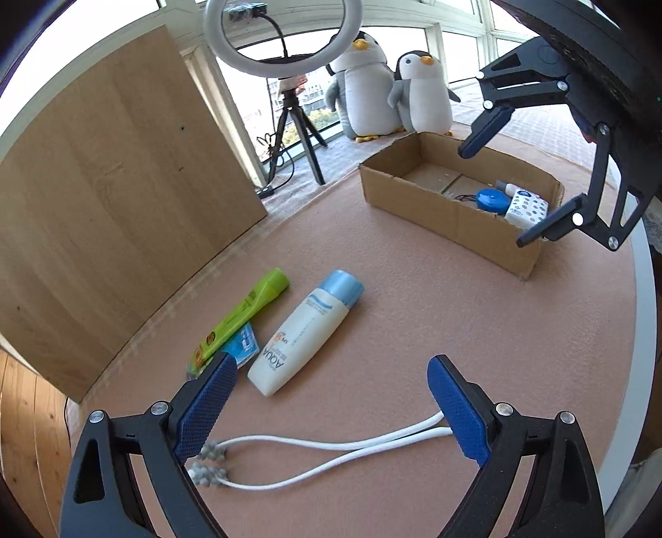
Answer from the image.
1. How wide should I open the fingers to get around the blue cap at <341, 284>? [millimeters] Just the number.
37
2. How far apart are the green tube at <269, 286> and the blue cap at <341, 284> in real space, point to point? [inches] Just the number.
3.4
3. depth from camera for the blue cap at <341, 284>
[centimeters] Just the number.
25.1
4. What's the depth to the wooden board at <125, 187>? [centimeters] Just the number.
28.8
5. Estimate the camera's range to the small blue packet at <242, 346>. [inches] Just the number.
9.8
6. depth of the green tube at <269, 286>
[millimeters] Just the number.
285
